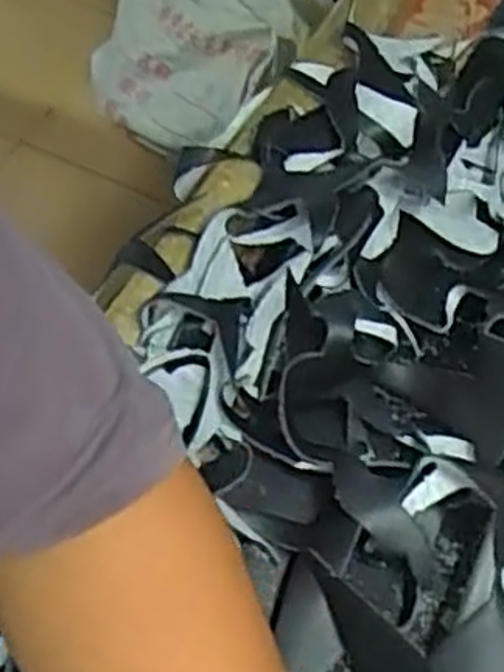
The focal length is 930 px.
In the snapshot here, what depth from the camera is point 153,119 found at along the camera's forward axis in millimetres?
1775

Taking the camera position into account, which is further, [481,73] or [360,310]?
[481,73]

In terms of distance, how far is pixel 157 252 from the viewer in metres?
0.529

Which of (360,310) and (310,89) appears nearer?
(360,310)

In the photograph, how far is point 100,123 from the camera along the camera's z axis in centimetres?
186.1

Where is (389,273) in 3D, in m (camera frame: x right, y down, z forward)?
(0.088, -0.040, 0.588)

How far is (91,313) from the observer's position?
1.122 ft

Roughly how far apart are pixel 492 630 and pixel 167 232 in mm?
272

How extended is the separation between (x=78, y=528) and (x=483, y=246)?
1.232 ft

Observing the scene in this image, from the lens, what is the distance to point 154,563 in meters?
0.328

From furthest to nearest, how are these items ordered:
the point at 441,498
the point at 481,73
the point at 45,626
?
1. the point at 481,73
2. the point at 441,498
3. the point at 45,626

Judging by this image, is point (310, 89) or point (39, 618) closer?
point (39, 618)

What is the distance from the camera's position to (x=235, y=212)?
52.2 cm

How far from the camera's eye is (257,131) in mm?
580

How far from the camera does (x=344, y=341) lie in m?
0.501

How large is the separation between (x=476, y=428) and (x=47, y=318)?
11.22 inches

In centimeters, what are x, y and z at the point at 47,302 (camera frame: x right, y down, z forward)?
(-7.0, -1.2, 32.1)

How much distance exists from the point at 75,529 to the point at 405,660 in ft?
0.610

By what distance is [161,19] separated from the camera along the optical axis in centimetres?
171.1

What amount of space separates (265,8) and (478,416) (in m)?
1.317

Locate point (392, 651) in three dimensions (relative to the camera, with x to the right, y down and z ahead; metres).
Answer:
(0.066, 0.147, 0.437)

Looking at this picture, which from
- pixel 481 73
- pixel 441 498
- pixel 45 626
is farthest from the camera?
pixel 481 73

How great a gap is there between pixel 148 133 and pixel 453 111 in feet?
3.943
